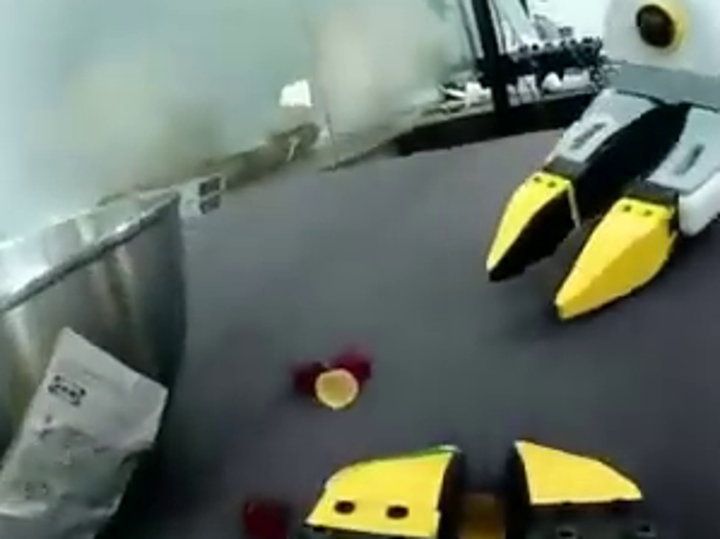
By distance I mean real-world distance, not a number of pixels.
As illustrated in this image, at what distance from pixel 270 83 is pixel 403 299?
82.9 cm

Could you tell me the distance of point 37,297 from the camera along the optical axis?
3.55 inches

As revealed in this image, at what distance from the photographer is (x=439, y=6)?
1.86 metres

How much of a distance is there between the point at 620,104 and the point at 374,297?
165 mm

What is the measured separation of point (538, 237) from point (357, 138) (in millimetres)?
1134

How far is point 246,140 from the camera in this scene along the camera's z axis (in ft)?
3.00

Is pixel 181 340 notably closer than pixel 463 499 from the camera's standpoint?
No

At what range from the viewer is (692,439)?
10.5 cm

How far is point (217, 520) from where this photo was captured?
0.14m

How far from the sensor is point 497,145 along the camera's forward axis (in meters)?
0.63

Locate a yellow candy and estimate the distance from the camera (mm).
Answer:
(482, 525), 104 mm

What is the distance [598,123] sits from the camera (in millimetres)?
222

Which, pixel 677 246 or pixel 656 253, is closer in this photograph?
pixel 656 253

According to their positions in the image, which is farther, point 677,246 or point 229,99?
point 229,99

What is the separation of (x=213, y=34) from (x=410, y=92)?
35.83 inches

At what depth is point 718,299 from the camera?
157 millimetres

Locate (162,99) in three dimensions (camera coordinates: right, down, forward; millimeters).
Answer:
(-319, -254, 724)

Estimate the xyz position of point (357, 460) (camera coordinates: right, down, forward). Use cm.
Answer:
(-0.3, 5.8, 14.9)
